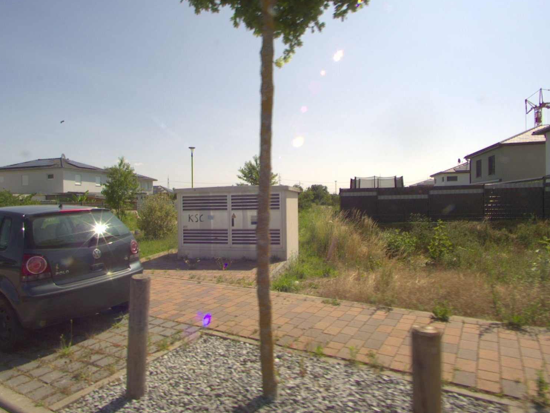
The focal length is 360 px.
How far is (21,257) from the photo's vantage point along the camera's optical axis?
342 centimetres

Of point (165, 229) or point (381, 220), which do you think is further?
point (381, 220)

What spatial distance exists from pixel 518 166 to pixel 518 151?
4.20 feet

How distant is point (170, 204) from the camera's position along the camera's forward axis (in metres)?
14.9

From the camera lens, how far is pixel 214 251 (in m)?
8.88

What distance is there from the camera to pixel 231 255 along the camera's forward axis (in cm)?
881

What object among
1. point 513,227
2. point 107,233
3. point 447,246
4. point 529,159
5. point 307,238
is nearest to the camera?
point 107,233

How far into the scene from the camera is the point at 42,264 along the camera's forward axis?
139 inches

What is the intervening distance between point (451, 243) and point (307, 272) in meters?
8.94

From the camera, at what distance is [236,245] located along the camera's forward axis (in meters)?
8.79

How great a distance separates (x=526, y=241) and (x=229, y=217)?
13902 millimetres

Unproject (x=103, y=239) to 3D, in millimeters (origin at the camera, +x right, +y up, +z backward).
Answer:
(-1978, -362, -4073)

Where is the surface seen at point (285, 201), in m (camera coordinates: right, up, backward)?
(0.23, 0.11, -8.49)

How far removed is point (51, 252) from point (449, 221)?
19.3 m

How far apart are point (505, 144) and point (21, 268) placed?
1544 inches

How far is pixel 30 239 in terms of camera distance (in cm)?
354

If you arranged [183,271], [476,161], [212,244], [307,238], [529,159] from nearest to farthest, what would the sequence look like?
[183,271] → [212,244] → [307,238] → [529,159] → [476,161]

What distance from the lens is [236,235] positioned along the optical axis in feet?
28.8

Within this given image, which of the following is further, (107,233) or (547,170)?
(547,170)

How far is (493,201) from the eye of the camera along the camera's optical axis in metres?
18.9

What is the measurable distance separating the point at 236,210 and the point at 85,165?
149ft

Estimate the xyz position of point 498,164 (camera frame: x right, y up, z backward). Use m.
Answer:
(21.22, 3.84, -36.35)
